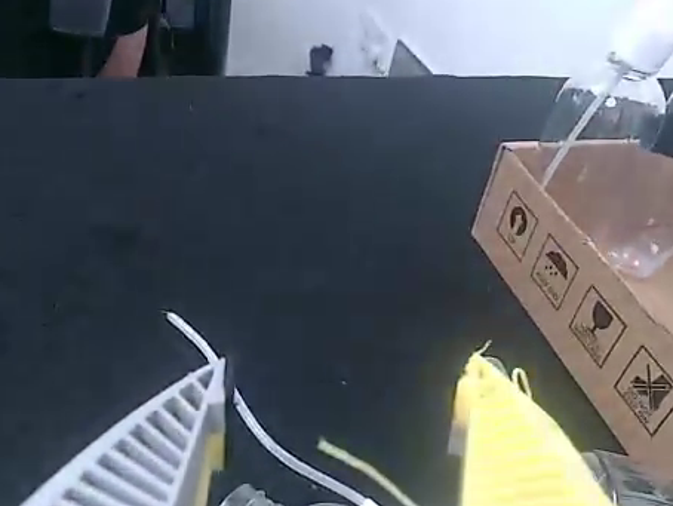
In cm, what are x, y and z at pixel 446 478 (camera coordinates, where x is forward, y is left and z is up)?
(23.5, -3.9, -7.9)

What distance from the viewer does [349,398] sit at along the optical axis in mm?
257

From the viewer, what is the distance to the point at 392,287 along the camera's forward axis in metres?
0.32

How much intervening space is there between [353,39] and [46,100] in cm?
150.9

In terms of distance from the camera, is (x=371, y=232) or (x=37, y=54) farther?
(x=37, y=54)

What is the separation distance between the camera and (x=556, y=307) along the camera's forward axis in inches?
11.63

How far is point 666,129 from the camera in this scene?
293 mm

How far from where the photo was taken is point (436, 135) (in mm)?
438

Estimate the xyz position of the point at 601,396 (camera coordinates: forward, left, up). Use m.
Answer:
(0.273, -0.106, -0.058)

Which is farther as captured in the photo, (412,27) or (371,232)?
(412,27)

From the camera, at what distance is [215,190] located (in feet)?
1.15

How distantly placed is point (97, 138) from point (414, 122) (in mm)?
200

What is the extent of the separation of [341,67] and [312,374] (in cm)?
173.1

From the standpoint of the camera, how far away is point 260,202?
349 mm

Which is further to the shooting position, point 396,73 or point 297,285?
point 396,73

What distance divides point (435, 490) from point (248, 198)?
182 mm

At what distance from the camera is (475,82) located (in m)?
0.52

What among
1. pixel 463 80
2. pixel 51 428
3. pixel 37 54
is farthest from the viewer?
pixel 37 54

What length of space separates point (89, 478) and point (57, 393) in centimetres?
16.0

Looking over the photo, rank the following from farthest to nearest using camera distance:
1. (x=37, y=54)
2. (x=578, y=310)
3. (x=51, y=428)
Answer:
1. (x=37, y=54)
2. (x=578, y=310)
3. (x=51, y=428)

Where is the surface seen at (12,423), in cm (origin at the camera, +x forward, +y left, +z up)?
(22.3, 11.0, -5.8)

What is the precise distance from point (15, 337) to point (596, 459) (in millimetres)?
224

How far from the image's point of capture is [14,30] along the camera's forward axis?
658 millimetres
